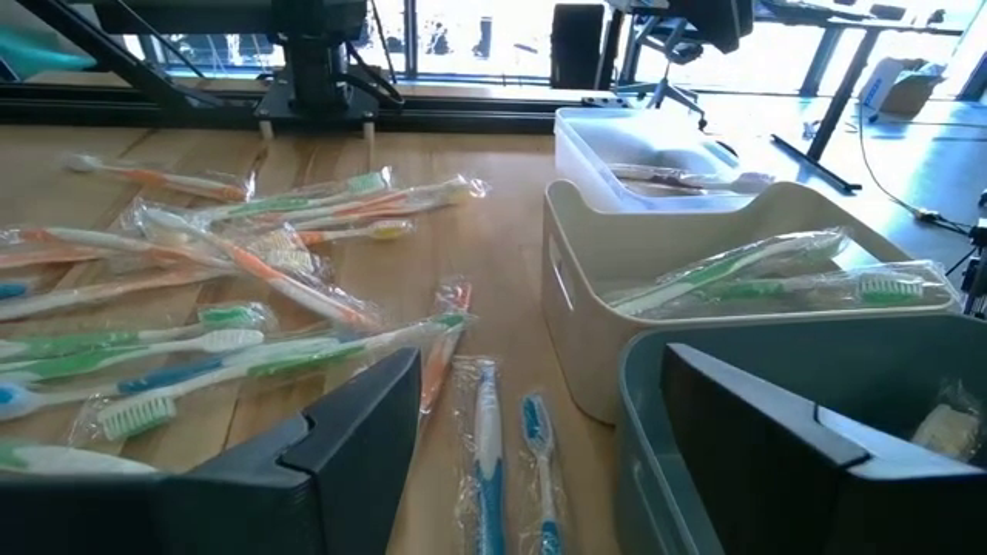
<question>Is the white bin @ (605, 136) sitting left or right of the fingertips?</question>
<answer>right</answer>
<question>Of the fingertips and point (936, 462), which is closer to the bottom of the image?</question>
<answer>point (936, 462)</answer>
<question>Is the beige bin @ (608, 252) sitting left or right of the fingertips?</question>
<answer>right</answer>
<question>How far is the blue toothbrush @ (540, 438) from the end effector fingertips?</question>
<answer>approximately 15.1 cm</answer>
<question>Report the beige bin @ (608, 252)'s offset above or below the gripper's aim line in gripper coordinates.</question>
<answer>down 5.1 cm</answer>
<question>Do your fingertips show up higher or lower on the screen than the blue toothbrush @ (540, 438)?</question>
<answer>higher</answer>
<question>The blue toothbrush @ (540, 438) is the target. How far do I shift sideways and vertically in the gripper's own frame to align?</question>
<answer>right 0.7 cm; down 10.5 cm</answer>
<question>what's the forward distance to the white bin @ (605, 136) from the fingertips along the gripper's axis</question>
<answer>approximately 41.5 cm</answer>
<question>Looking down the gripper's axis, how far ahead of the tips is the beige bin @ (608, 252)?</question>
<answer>approximately 24.0 cm</answer>
